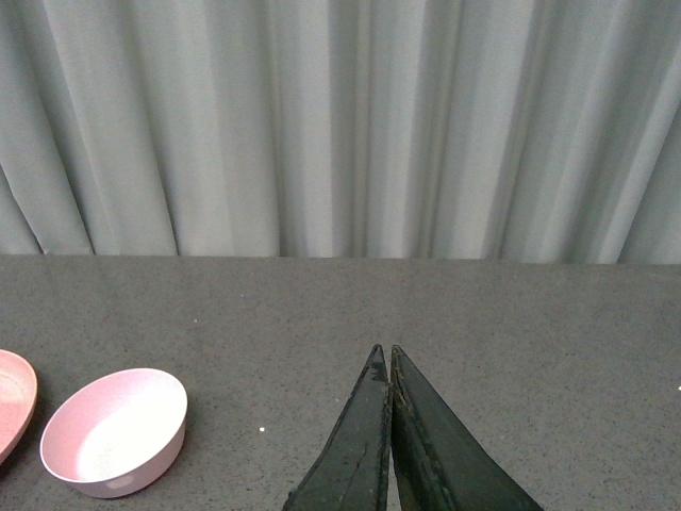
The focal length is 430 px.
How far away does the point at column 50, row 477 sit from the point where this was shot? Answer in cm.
37.9 cm

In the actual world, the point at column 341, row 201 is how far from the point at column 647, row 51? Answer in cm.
47.3 cm

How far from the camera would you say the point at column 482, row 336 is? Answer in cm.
54.6 cm

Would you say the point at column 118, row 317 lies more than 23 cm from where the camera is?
yes

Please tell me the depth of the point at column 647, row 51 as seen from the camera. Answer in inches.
22.5 in

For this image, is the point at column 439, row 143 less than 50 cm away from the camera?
no

